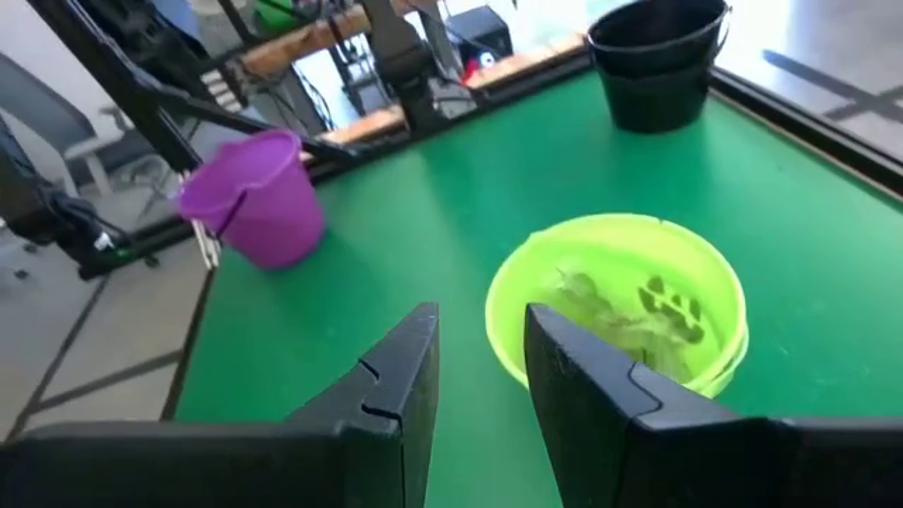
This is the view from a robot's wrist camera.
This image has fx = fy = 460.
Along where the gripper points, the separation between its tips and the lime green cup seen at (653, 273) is 8.2 inches.
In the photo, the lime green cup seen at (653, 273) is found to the right of the gripper.
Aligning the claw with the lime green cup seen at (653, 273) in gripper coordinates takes 5.4 inches right and 3.0 inches down.
